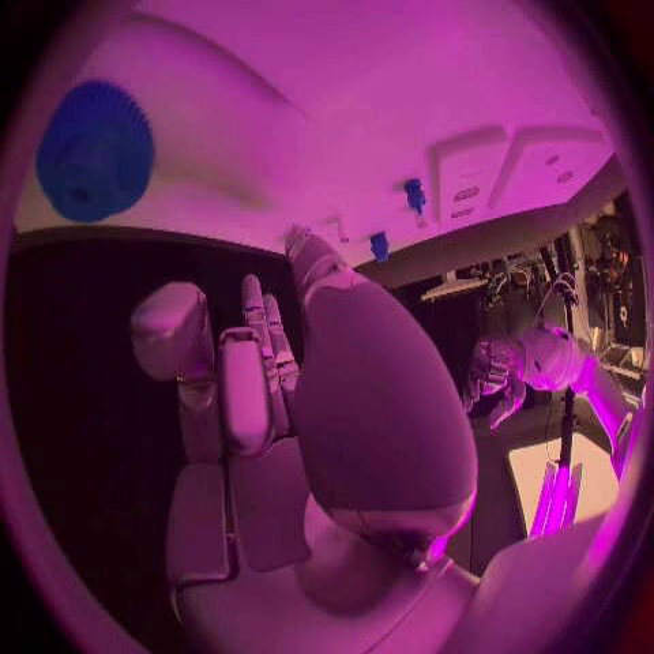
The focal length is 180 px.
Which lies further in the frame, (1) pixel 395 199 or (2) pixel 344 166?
(1) pixel 395 199

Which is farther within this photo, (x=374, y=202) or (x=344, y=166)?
(x=374, y=202)

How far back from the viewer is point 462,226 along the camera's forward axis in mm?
187

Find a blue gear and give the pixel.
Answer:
[93, 151]

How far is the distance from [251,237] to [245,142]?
8.5cm

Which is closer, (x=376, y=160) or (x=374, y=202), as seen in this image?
(x=376, y=160)

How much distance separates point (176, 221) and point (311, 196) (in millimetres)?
94

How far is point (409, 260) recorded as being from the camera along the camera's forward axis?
1.051 ft

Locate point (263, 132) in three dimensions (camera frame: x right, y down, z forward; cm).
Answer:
(-2.6, -6.9, 6.1)

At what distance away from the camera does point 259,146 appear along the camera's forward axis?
0.221 ft

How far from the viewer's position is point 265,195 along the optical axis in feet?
0.332

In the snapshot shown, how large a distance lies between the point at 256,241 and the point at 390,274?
1.110 feet

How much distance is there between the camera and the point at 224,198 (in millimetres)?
92

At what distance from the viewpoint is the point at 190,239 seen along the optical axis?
0.377ft

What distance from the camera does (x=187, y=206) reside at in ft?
0.279

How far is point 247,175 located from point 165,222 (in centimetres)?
6.5

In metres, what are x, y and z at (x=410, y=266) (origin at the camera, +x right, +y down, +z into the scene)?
(0.190, -0.105, 0.362)

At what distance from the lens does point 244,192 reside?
9.4 cm
